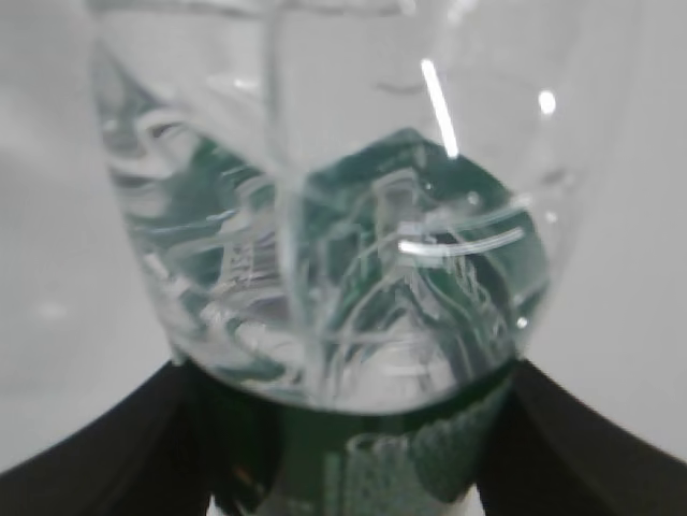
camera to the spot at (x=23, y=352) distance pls approx. 179 mm
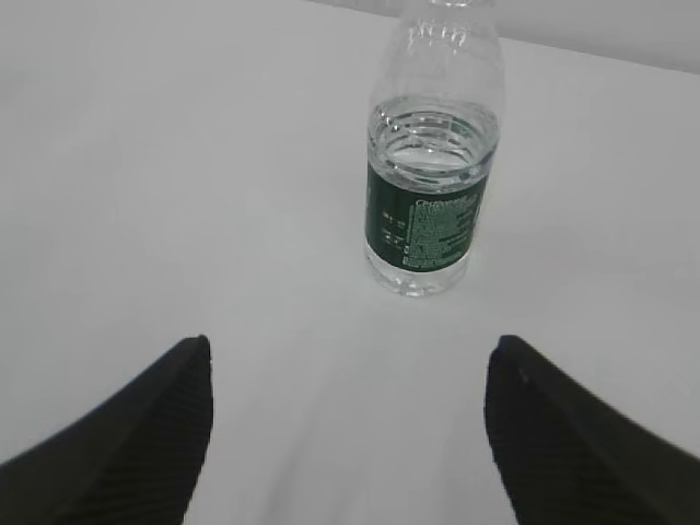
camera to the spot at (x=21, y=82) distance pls approx. 434 mm
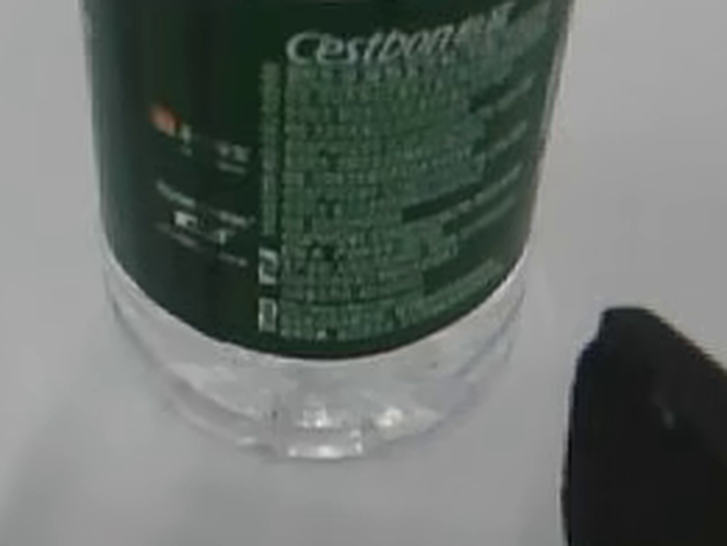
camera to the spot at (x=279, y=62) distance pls approx. 135 mm
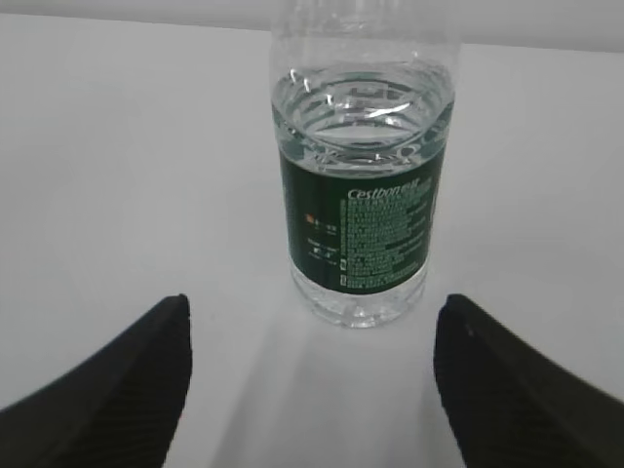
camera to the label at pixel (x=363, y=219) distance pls approx. 158 mm
